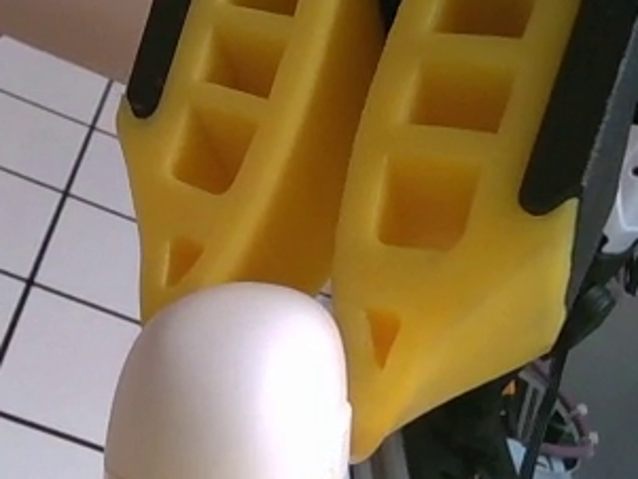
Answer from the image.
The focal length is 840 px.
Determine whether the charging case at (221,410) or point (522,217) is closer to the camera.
charging case at (221,410)
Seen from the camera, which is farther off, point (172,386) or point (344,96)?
point (344,96)
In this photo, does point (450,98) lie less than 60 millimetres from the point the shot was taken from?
no
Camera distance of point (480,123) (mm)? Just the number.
103
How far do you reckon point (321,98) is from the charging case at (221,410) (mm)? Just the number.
50
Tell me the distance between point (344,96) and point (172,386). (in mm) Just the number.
56
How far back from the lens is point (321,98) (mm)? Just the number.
108
